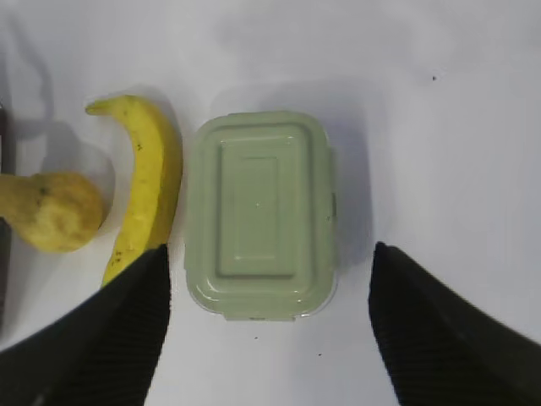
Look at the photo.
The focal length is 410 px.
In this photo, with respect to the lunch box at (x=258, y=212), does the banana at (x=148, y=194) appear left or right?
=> left
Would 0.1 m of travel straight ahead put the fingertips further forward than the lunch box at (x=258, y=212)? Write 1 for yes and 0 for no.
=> 0
